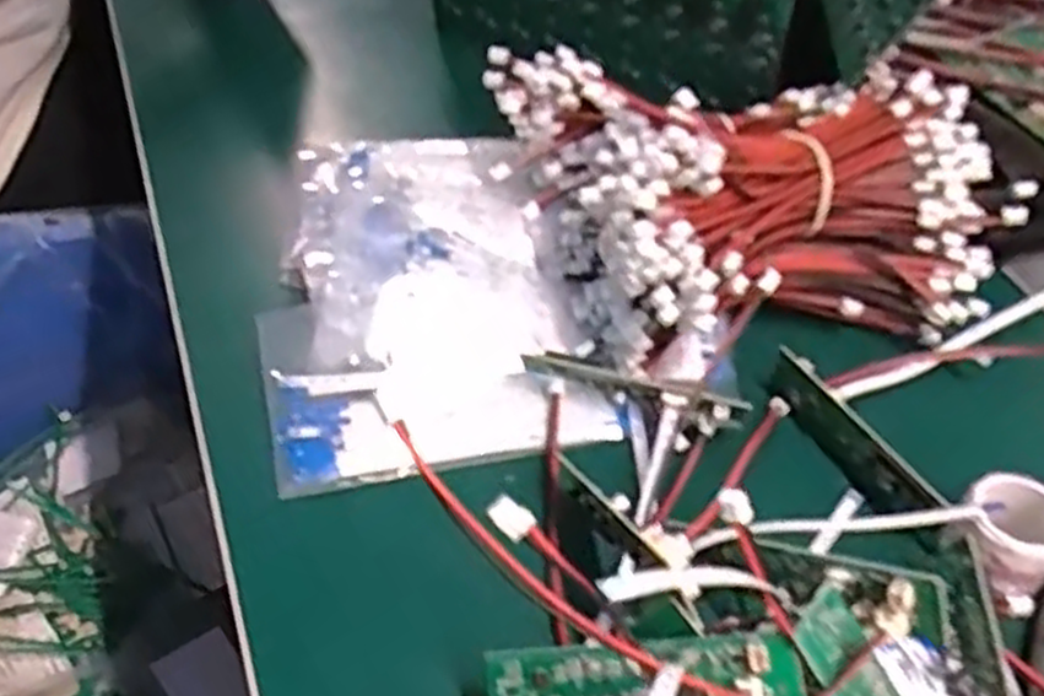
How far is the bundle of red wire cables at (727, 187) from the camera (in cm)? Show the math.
Opposite edges: (527, 160), (1038, 191)
Actual span ≈ 20.4 cm
Span in the image = √((1038 − 527)² + (191 − 160)²) = 512 px
Focal length ≈ 950 px
Distance from the camera = focal length × actual span ÷ span in the image = 950 × 20.4 ÷ 512 = 37.9 cm
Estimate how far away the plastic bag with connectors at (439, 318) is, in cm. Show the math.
Opposite edges: (408, 139), (408, 477)
Actual span ≈ 13.2 cm
Span in the image = 477 − 139 = 338 px
Distance from the camera = focal length × actual span ÷ span in the image = 950 × 13.2 ÷ 338 = 37.1 cm
